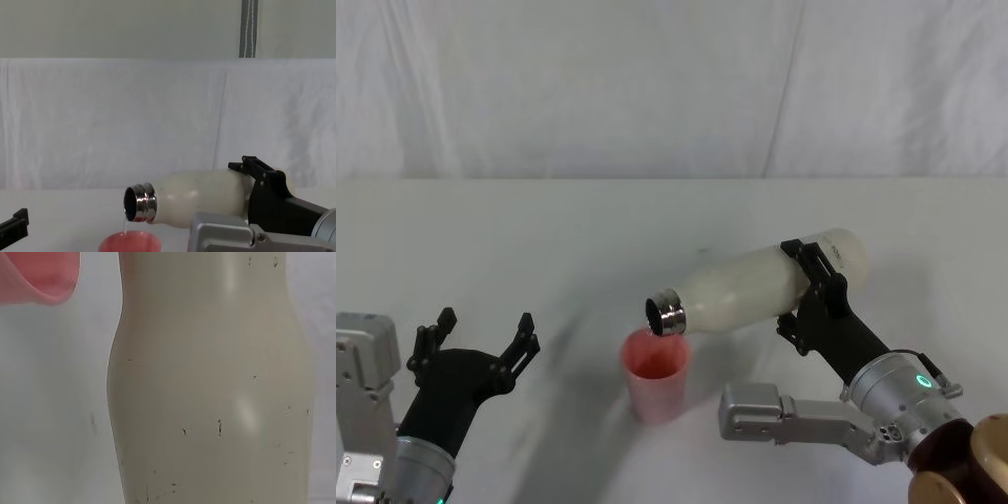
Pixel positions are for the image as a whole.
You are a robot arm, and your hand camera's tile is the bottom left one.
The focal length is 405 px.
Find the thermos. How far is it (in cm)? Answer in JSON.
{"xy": [215, 428], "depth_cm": 11.7}
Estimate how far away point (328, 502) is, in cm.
52.2
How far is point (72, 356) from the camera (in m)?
0.316
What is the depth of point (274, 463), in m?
0.128
